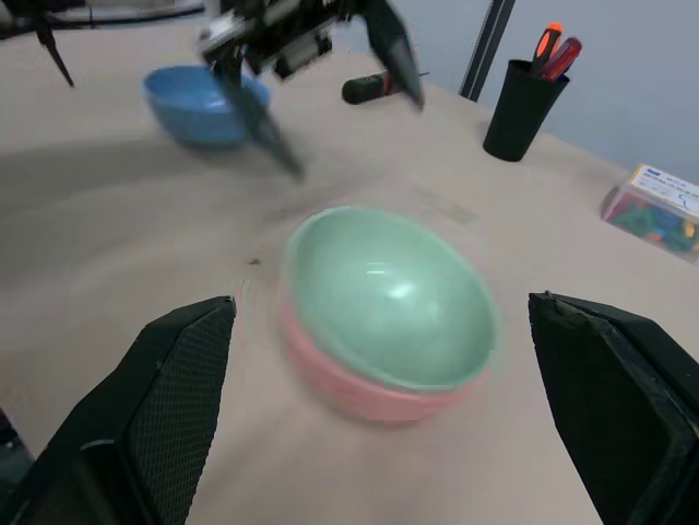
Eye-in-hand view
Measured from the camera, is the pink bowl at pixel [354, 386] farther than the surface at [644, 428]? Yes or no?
yes

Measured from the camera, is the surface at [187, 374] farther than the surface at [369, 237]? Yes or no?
no

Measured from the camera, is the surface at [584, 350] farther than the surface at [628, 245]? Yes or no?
no

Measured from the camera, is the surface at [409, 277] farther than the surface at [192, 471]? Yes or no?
yes

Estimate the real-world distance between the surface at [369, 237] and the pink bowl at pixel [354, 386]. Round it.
4 in

